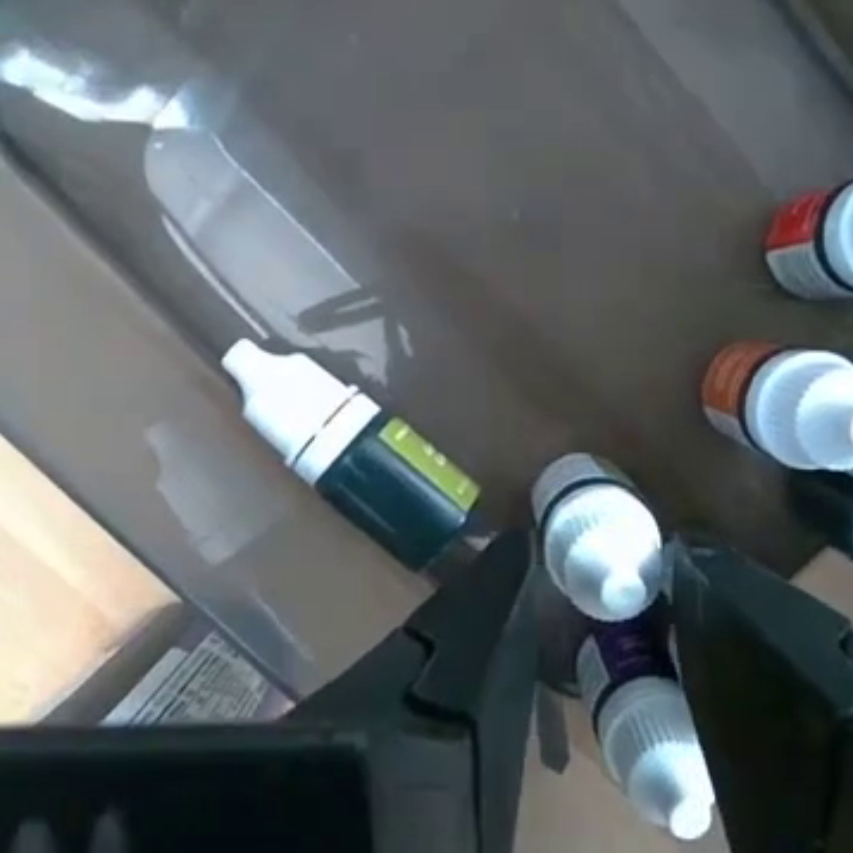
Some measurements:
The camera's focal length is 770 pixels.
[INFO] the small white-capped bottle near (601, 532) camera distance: 4.1 inches
